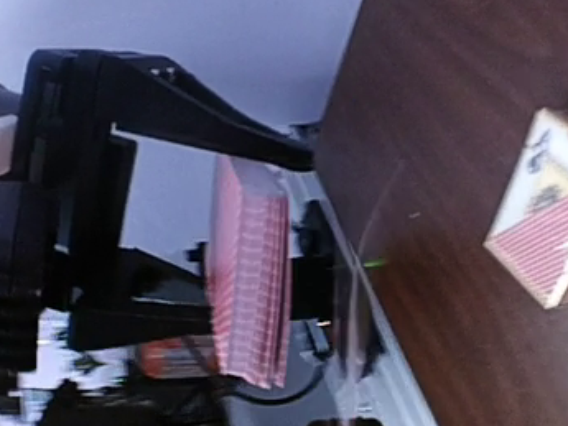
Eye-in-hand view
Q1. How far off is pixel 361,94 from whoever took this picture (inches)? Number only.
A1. 20.4

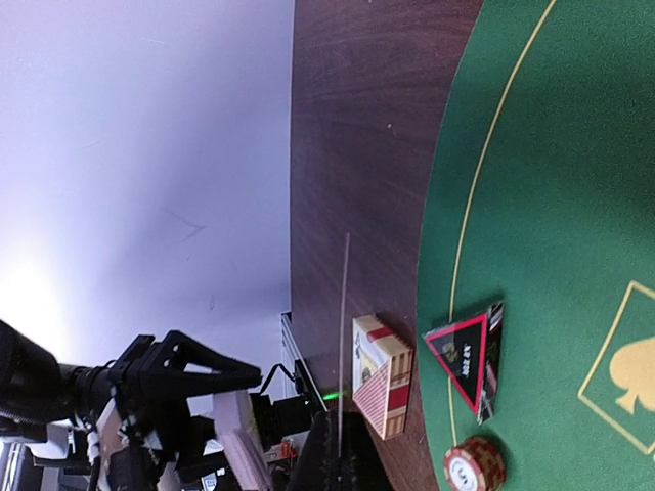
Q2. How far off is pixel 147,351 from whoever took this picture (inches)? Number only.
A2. 8.3

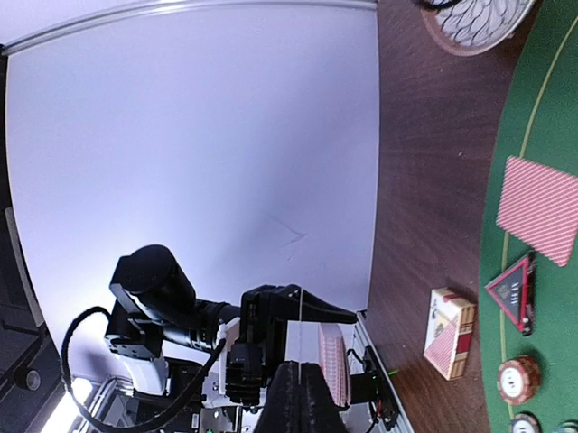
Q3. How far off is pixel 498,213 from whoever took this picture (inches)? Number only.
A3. 9.3

